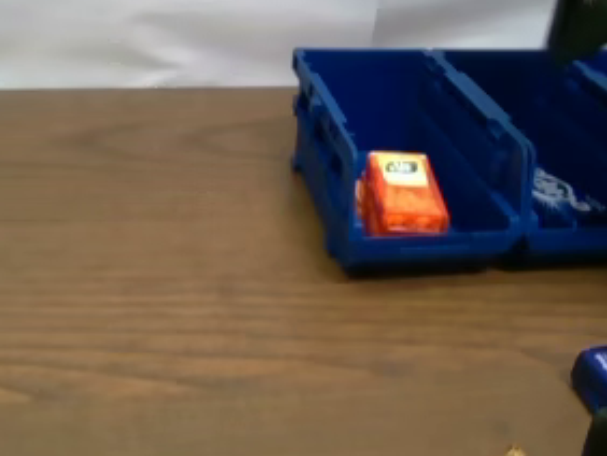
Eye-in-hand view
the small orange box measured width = 45 mm
